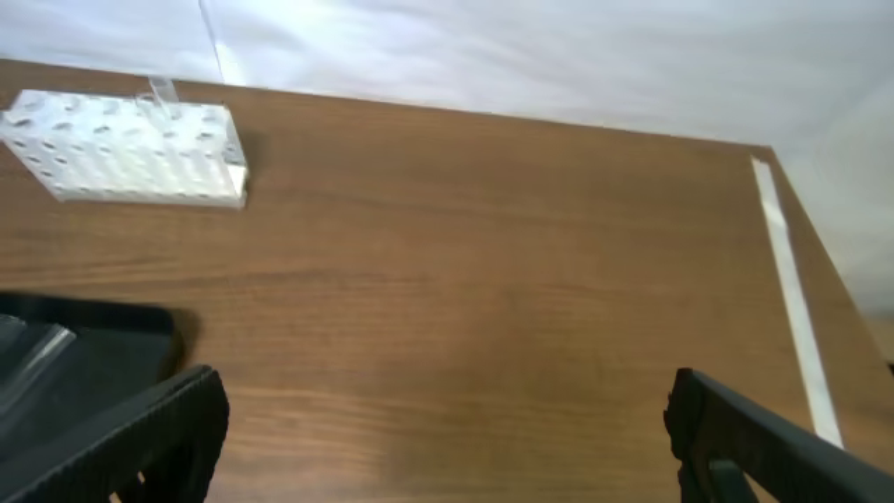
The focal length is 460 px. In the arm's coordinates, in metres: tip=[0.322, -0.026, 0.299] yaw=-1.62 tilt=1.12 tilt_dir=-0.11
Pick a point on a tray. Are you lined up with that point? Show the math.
Tray: at (98, 329)
Going straight down, the gripper lands: below the image
Offset right in the image ≈ -0.258 m
Offset up in the image ≈ 0.133 m
Image right, in the arm's axes = (cos(yaw), sin(yaw)) = (cos(-1.62), sin(-1.62)) = (-0.049, -0.999)
Image up, in the arm's axes = (-sin(yaw), cos(yaw)) = (0.999, -0.049)
Move = offset right · image right + offset up · image up = -0.258 · (-0.049, -0.999) + 0.133 · (0.999, -0.049) = (0.146, 0.251) m
Target = tip + move = (0.322, -0.026) + (0.146, 0.251) = (0.468, 0.225) m
Distance to move = √(0.146² + 0.251²) = 0.290 m
Lined up (within 0.02 m)? 0.290 ≥ 0.02, so no
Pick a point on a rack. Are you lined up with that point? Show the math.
Rack: at (126, 147)
Going straight down, the gripper lands: below the image
Offset right in the image ≈ -0.261 m
Offset up in the image ≈ 0.272 m
Image right, in the arm's axes = (cos(yaw), sin(yaw)) = (cos(-1.62), sin(-1.62)) = (-0.049, -0.999)
Image up, in the arm's axes = (-sin(yaw), cos(yaw)) = (0.999, -0.049)
Move = offset right · image right + offset up · image up = -0.261 · (-0.049, -0.999) + 0.272 · (0.999, -0.049) = (0.285, 0.247) m
Target = tip + move = (0.322, -0.026) + (0.285, 0.247) = (0.607, 0.221) m
Distance to move = √(0.285² + 0.247²) = 0.377 m
Lined up (within 0.02 m)? 0.377 ≥ 0.02, so no
